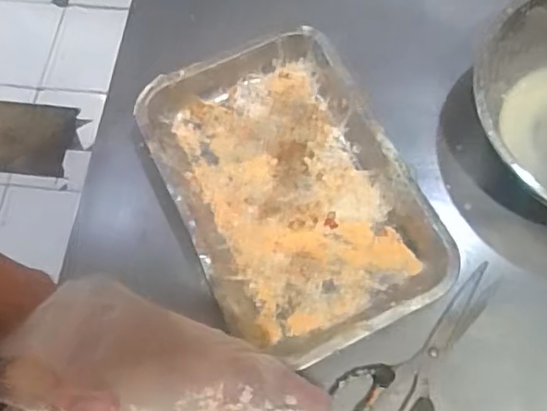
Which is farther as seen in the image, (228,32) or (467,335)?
(228,32)

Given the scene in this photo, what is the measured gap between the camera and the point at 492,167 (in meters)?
0.543

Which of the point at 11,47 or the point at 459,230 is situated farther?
the point at 11,47

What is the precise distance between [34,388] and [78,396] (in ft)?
0.088

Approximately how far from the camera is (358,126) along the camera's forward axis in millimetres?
543

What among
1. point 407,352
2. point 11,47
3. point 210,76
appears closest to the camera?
point 407,352

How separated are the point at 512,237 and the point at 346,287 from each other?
16.2 cm

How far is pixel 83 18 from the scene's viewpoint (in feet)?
5.633

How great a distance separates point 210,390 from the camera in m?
0.258

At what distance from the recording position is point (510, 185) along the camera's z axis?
0.535 meters

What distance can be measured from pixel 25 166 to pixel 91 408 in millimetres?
1415

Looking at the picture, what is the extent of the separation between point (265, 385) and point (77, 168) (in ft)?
4.493

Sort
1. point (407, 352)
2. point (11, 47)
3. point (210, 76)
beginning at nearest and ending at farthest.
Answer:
point (407, 352) → point (210, 76) → point (11, 47)

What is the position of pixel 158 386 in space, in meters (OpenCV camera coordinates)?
(-0.050, 0.079, 0.252)

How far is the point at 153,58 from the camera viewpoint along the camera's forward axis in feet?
2.009

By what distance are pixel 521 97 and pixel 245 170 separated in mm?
290

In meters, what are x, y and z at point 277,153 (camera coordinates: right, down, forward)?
(0.004, -0.052, 0.562)

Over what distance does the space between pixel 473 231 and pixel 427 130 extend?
110mm

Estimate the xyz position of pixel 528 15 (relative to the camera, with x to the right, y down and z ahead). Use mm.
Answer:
(251, -187, 554)

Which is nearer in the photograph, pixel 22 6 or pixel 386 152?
pixel 386 152

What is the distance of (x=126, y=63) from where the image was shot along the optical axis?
23.74 inches

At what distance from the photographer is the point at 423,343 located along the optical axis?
48.7 cm

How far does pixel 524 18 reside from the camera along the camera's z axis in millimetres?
557
